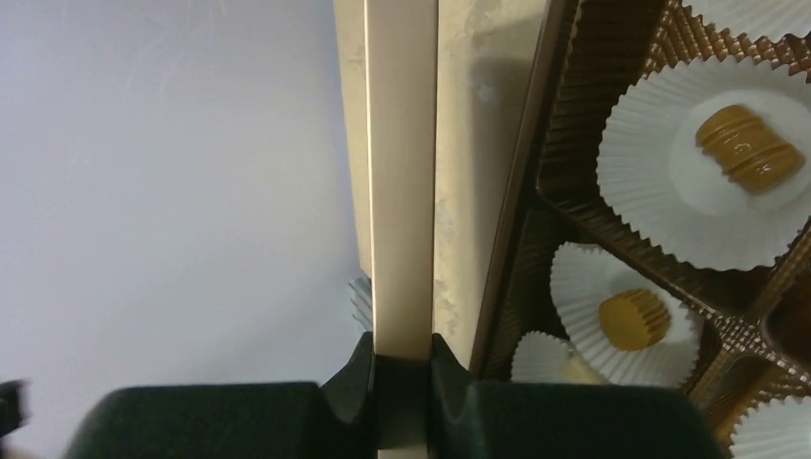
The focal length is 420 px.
Plotting raw top-origin pixel (x, y) centers on a standard y-up chart, which point sits nearer the chart's top, the small tan chocolate at pixel (758, 160) or the paper cup at pixel (725, 229)?
The paper cup

Would a gripper starting at the left edge of the image have less or more risk of hitting the small tan chocolate at pixel (758, 160) than one at the right edge?
Less

Would the small tan chocolate at pixel (758, 160) appear on the left or right if this photo were shown unmirrored?
Right

